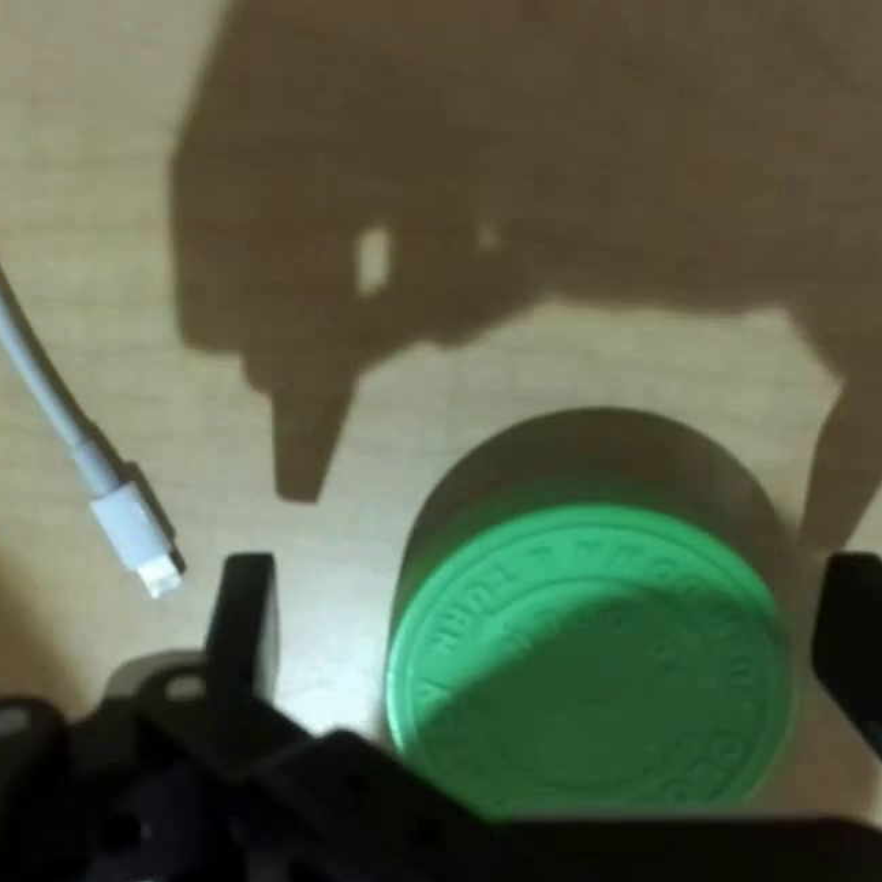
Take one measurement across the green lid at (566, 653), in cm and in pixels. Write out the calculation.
Actual size ≈ 5.8 cm
Edges: (389, 661), (786, 645)
Apparent size = √((786 - 389)² + (661 - 645)²) = 397 px
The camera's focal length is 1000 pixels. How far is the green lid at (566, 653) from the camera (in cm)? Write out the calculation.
Depth = focal length · actual size / apparent size = 1000 · 5.8 / 397 = 14.6 cm
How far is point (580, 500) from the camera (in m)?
0.14
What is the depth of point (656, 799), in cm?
15.2
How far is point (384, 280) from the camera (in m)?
0.17
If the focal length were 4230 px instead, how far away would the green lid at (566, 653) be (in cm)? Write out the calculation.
Depth = focal length · actual size / apparent size = 4230 · 5.8 / 397 = 61.8 cm
